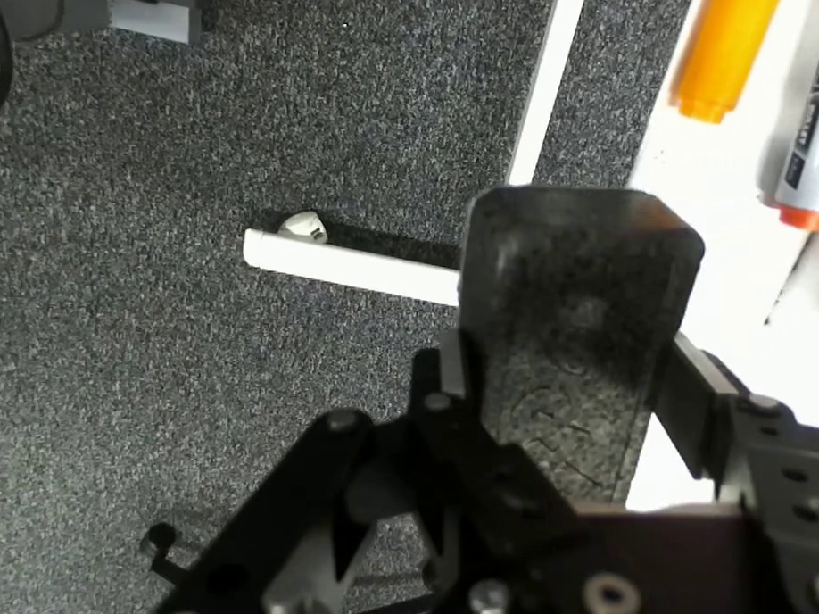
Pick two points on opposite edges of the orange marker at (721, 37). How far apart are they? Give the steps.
True size ≈ 1.9 cm
Edge pixels: (695, 26), (758, 52)
Size in pixels = √((758 − 695)² + (52 − 26)²) = 68 px
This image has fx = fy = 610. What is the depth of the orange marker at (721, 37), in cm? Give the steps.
Depth = focal length × true size / size in pixels = 610 × 1.9 / 68 = 17.0 cm
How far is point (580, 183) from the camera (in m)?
0.99
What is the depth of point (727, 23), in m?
0.16
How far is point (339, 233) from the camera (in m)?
1.04
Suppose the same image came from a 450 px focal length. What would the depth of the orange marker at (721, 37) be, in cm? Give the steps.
Depth = focal length × true size / size in pixels = 450 × 1.9 / 68 = 12.6 cm
